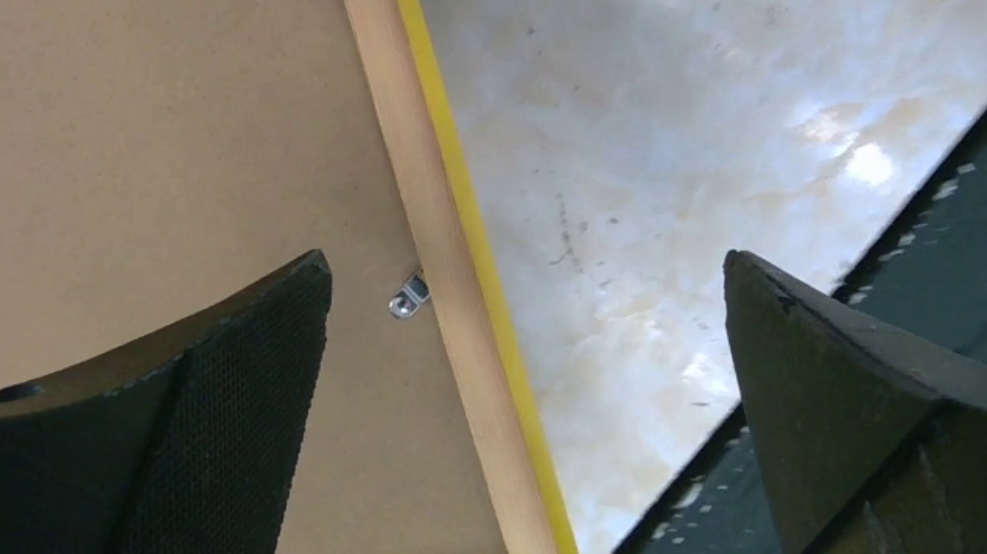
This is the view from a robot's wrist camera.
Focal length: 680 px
Looking at this frame, how far are the fingertips from the board at x=120, y=142, in meters? Answer in a sentence. The board at x=120, y=142 is located 0.167 m from the end effector's fingertips.
